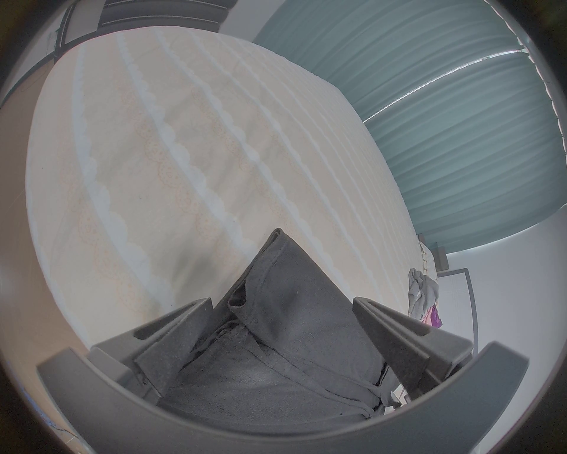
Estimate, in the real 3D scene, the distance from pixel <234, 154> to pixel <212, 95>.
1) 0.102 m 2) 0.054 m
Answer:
1
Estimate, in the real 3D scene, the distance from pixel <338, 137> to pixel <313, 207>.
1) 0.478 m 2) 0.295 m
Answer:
2
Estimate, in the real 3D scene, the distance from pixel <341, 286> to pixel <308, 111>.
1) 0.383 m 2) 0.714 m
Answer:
1
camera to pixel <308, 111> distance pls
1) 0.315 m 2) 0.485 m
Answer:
1
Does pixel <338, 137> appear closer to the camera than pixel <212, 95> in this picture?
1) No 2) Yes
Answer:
1
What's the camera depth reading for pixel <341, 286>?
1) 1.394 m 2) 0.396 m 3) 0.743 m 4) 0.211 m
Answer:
4
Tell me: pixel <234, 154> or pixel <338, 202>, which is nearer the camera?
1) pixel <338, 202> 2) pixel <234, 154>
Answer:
2
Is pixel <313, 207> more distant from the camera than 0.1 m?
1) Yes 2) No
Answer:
1
